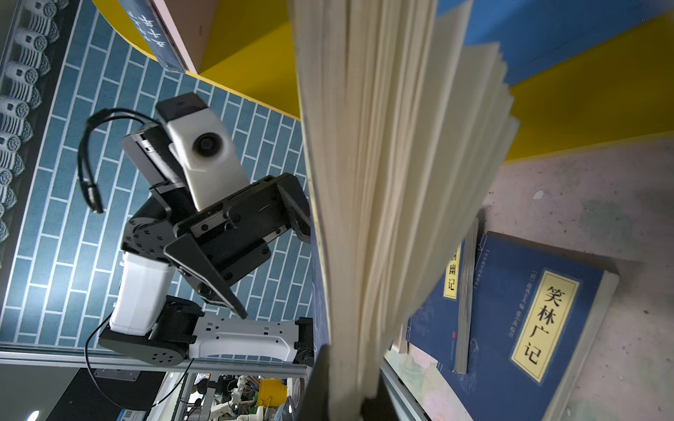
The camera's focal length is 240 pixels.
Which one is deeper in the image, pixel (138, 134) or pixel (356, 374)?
pixel (138, 134)

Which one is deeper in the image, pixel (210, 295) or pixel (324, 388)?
pixel (210, 295)

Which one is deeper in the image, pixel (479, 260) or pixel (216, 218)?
pixel (479, 260)

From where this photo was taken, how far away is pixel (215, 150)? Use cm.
about 17.8 cm

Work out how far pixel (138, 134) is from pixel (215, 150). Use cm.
about 9.6 cm

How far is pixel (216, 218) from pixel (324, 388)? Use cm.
about 17.1 cm

